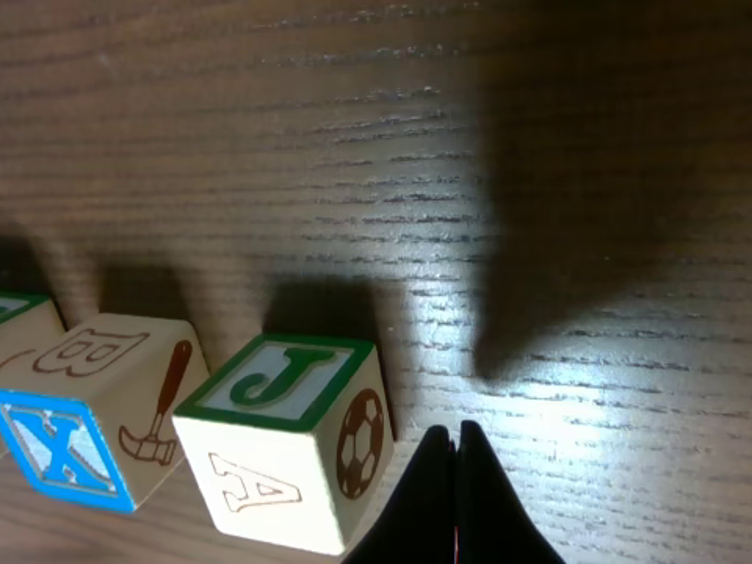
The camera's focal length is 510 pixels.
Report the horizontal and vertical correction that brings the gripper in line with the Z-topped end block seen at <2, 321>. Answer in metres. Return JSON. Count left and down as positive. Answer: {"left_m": 0.104, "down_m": -0.013}
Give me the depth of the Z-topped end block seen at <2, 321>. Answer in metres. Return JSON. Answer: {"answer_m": 0.118}
